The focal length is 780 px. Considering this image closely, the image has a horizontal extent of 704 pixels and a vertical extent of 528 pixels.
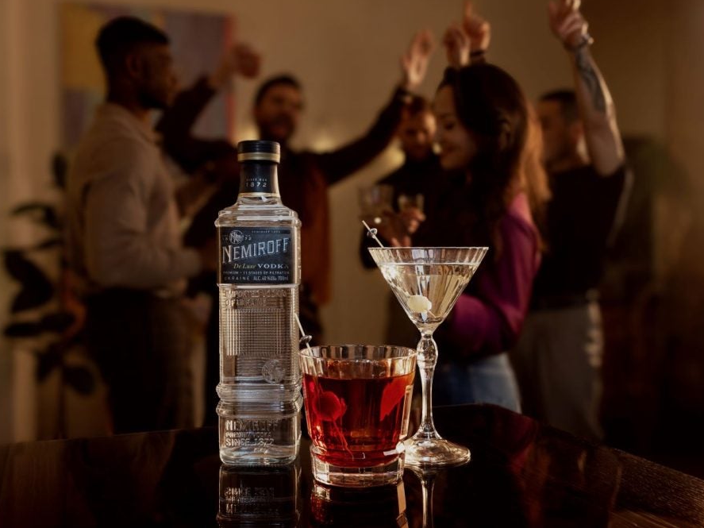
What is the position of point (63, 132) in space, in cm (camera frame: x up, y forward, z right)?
(50, 297, -109)

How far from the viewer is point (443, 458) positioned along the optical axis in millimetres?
740

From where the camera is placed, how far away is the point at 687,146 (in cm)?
338

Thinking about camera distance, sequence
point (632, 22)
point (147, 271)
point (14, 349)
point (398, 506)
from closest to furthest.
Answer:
point (398, 506)
point (147, 271)
point (14, 349)
point (632, 22)

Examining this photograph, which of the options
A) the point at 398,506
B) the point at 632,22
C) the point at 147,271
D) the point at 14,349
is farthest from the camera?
the point at 632,22

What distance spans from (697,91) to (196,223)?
2230 millimetres

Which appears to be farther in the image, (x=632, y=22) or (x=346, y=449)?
(x=632, y=22)

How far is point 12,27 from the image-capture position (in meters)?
2.88

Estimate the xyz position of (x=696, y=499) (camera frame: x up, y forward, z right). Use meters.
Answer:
(-0.19, 0.63, 0.27)

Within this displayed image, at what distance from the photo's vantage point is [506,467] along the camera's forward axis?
0.72 meters

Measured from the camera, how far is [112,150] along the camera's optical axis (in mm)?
1748

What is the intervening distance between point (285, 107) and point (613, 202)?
3.95 ft

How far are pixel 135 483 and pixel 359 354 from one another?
229 millimetres

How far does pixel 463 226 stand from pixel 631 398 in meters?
2.23

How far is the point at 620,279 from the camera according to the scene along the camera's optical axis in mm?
3494

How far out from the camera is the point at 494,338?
1304mm

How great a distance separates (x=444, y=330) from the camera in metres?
1.28

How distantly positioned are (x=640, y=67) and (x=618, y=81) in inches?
4.5

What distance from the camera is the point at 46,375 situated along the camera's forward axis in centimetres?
276

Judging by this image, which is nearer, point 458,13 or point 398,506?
point 398,506

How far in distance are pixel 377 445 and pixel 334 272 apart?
2.51 meters

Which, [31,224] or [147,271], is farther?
[31,224]

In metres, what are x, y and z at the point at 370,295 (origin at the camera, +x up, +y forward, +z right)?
(-0.13, 3.22, 0.07)
